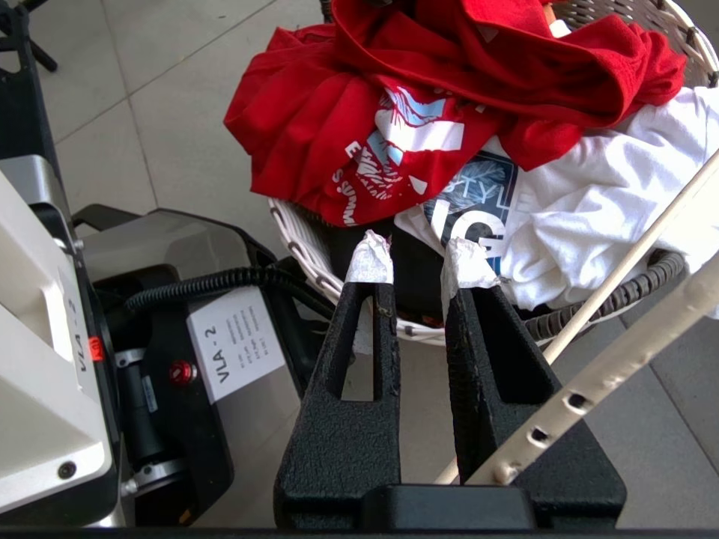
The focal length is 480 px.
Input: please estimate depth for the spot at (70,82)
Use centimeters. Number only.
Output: 113.9
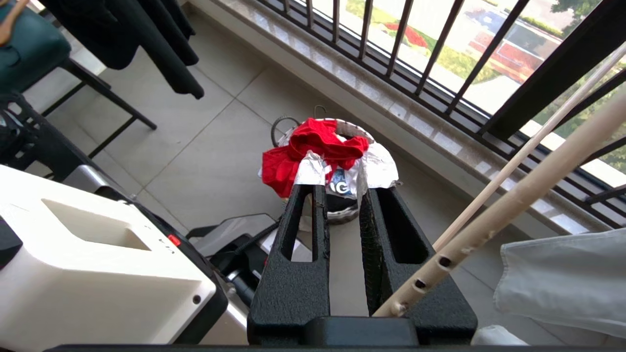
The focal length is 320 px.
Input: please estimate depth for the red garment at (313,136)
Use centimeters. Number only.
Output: 104.0
